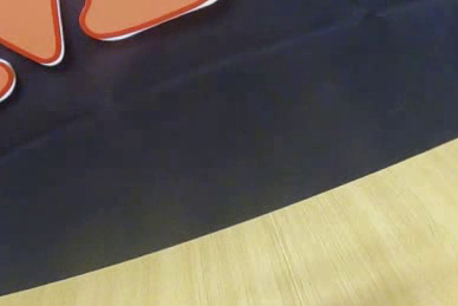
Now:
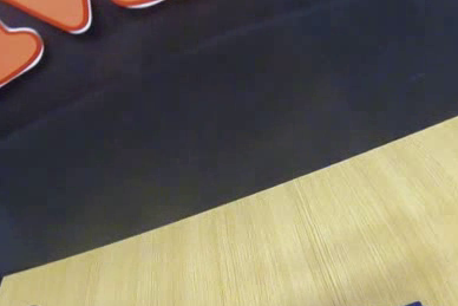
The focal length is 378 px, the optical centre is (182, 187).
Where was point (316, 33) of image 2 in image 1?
[294, 66]
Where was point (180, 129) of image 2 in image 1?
[153, 162]
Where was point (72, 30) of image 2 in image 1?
[44, 62]
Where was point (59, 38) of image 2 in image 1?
[31, 70]
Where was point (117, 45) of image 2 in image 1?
[91, 77]
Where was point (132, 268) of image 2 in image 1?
[106, 298]
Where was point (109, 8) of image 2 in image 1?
[82, 41]
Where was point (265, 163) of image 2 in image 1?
[239, 195]
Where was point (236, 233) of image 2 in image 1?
[210, 265]
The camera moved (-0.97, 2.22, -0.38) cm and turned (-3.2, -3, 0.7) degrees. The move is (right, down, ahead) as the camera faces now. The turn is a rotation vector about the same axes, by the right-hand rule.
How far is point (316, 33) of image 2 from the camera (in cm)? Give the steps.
In image 1: (294, 66)
Lens distortion: too large to triangulate
Estimated depth ≈ 38.8 cm
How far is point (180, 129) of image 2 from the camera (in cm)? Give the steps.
In image 1: (153, 162)
Lens distortion: too large to triangulate
Estimated depth ≈ 48.6 cm
